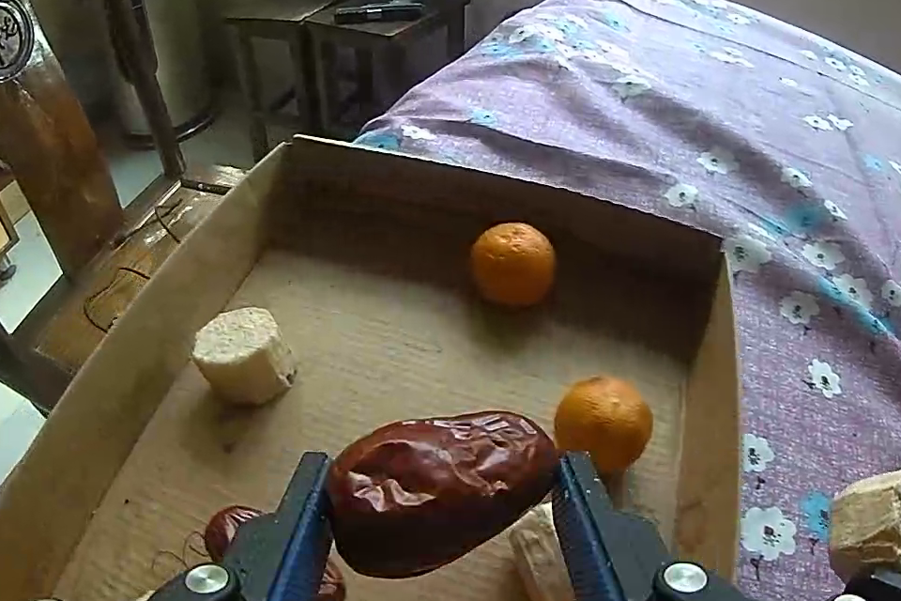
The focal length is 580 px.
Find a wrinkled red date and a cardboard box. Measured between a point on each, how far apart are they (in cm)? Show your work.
Wrinkled red date: pixel (419, 494), depth ≈ 9.6 cm
Cardboard box: pixel (351, 244), depth ≈ 26.1 cm
Difference across the image ≈ 7.5 cm
Depth difference = 26.1 - 9.6 = 16.5 cm
Total distance = sqrt(difference across the image^2 + depth difference^2) = sqrt(7.5^2 + 16.5^2) = 18.1 cm
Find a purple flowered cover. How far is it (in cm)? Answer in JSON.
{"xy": [643, 91], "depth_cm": 38.5}
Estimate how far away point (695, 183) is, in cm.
32.8
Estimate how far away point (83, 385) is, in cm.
16.7
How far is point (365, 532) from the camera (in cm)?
9.5
